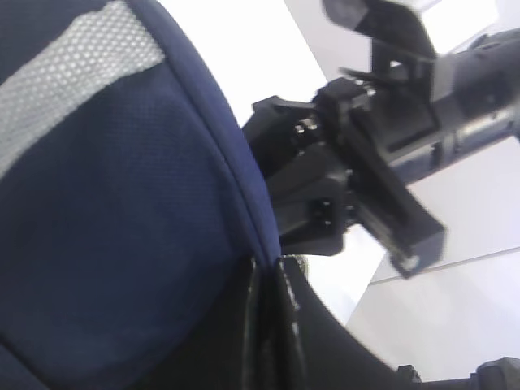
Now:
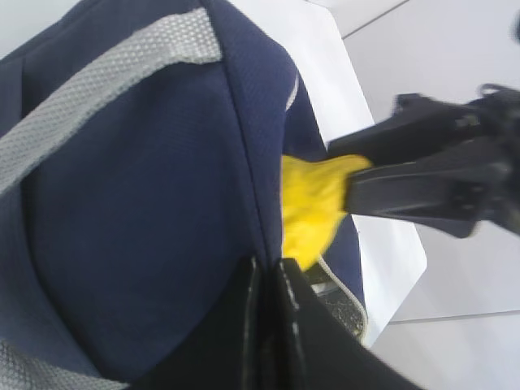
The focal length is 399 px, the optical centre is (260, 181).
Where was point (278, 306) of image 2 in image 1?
on the gripper
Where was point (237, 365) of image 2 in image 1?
on the gripper
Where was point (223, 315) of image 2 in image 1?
on the gripper
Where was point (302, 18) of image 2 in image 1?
out of view
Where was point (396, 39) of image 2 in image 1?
out of view
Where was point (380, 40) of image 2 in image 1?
out of view
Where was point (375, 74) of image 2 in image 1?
[320, 25]
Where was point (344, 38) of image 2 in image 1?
out of view
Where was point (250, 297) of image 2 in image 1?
on the gripper
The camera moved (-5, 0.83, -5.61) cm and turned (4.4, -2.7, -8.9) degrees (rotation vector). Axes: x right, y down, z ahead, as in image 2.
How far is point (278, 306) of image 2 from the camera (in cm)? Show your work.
Same point in image 1: it moves with the camera, so can't triangulate
Depth ≈ 9.4 cm
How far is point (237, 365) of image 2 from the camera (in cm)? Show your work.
Same point in image 1: it moves with the camera, so can't triangulate
Depth ≈ 6.6 cm
